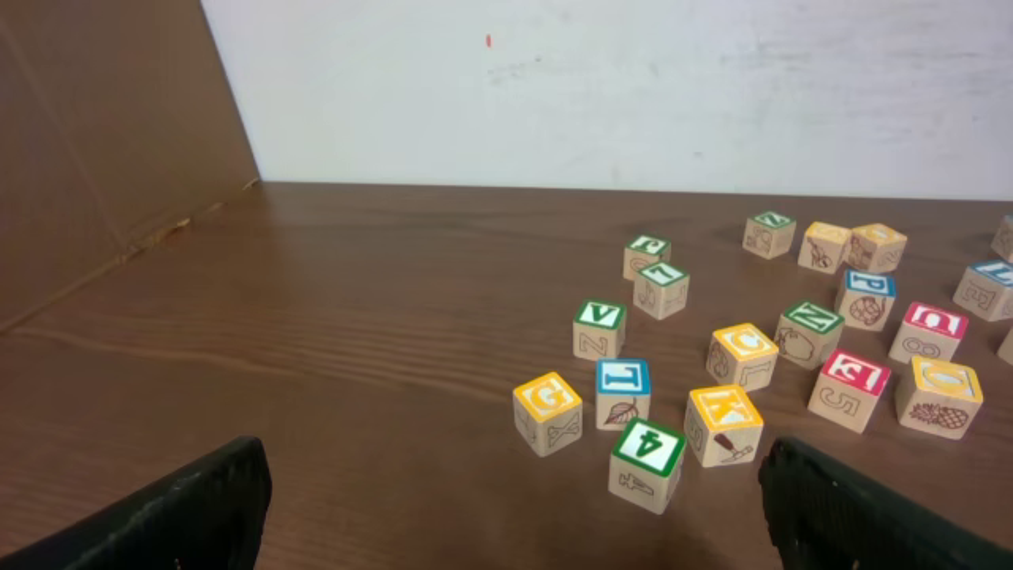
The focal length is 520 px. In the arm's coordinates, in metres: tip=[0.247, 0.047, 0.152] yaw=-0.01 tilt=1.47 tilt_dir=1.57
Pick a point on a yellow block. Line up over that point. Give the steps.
Yellow block: at (546, 395)
Spot straight below the gripper: below the picture
Error right in the picture ≈ 0.013 m
Error up in the picture ≈ 0.153 m
Picture right, in the arm's axes = (cos(yaw), sin(yaw)) = (cos(-0.01), sin(-0.01)) = (1.000, -0.010)
Picture up, in the arm's axes = (-sin(yaw), cos(yaw)) = (0.010, 1.000)
Move = error right × picture right + error up × picture up = 0.013 × (1.000, -0.010) + 0.153 × (0.010, 1.000) = (0.015, 0.153) m
Goal = tip + move = (0.247, 0.047) + (0.015, 0.153) = (0.262, 0.200) m
Length of the move = √(0.015² + 0.153²) = 0.154 m
Lined up before the move (within 0.02 m)? 0.154 ≥ 0.02, so no
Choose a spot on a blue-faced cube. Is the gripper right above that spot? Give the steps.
Blue-faced cube: at (624, 374)
Spot straight below the gripper: below the picture
Error right in the picture ≈ 0.059 m
Error up in the picture ≈ 0.167 m
Picture right, in the arm's axes = (cos(yaw), sin(yaw)) = (cos(-0.01), sin(-0.01)) = (1.000, -0.010)
Picture up, in the arm's axes = (-sin(yaw), cos(yaw)) = (0.010, 1.000)
Move = error right × picture right + error up × picture up = 0.059 × (1.000, -0.010) + 0.167 × (0.010, 1.000) = (0.061, 0.166) m
Goal = tip + move = (0.247, 0.047) + (0.061, 0.166) = (0.308, 0.213) m
Length of the move = √(0.061² + 0.166²) = 0.177 m
Lined up (within 0.02 m)? 0.177 ≥ 0.02, so no
